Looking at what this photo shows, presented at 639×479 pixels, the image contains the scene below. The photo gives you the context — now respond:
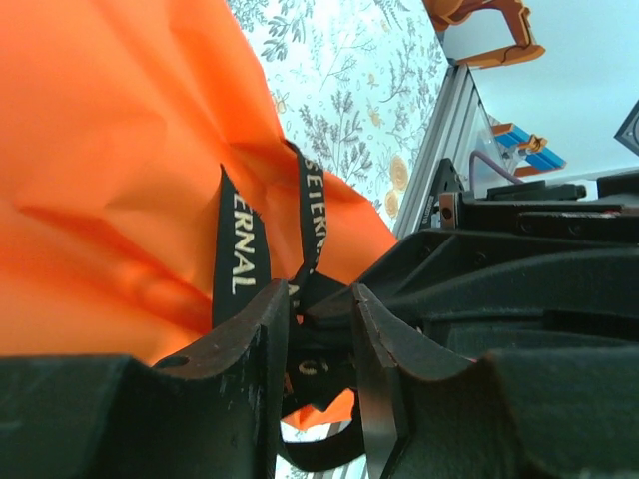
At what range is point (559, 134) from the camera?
0.662m

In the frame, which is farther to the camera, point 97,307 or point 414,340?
point 97,307

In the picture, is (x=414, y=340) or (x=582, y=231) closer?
(x=414, y=340)

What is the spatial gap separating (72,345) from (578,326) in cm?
17.8

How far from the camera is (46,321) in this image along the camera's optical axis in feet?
0.444

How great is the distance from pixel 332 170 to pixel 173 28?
0.189 metres

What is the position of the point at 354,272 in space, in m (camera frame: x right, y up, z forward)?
(0.022, -0.019, 0.222)

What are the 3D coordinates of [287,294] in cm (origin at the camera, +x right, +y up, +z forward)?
(-1.0, -1.9, 13.4)

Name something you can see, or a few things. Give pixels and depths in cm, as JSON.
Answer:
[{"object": "orange paper", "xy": [110, 150], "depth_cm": 14.7}, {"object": "black ribbon", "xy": [240, 264], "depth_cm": 16.9}]

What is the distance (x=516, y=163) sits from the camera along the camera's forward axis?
2.424 feet

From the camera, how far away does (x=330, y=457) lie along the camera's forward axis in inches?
5.97

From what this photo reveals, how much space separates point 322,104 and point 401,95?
0.154 meters

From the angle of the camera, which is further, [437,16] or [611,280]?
[437,16]

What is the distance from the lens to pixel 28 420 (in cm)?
3.1

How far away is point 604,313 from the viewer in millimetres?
126

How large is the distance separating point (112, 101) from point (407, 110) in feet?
1.232

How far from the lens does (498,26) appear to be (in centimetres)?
56.8

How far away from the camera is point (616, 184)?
0.765ft
